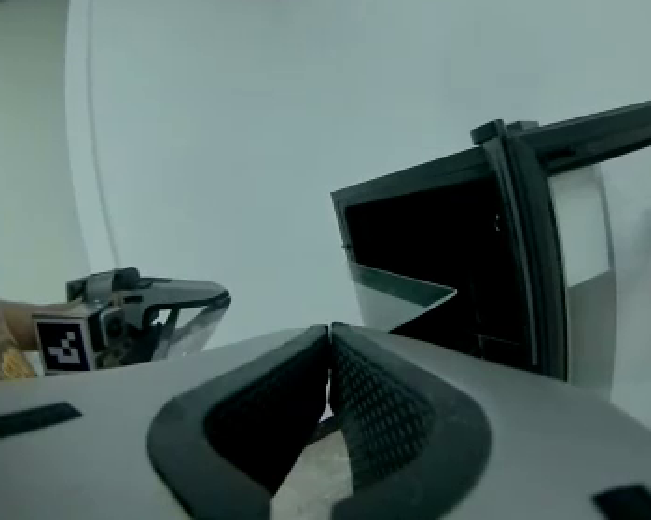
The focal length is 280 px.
- less depth (pixel [269, 297] vs pixel [346, 92]): pixel [346, 92]
- pixel [207, 205] distance from viewpoint: 100.0 centimetres
- dist pixel [207, 205] to pixel [269, 297]: 42.2 centimetres
- sensor-to-pixel [196, 6] distance: 85.6 centimetres
- estimated depth of pixel [189, 260]: 99.3 centimetres
- Euclidean pixel [189, 260]–pixel [312, 211]: 51.6 centimetres
